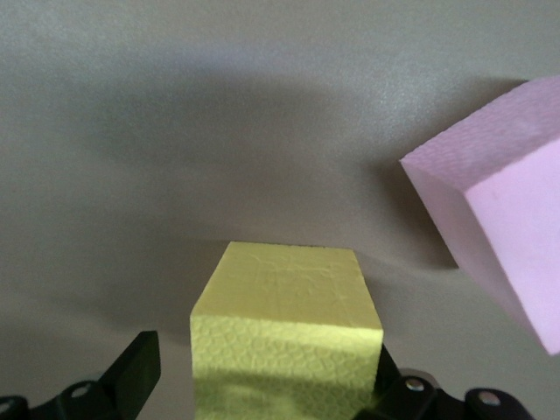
> Could you estimate how far the yellow block at column 284, row 337 is from the camera? Measure in cm. Leave out the unit.
10.0
> How far must I translate sideways so my jaws align with the yellow block at column 284, row 337? Measure in cm. Leave out the unit. Count right as positive.
1.1
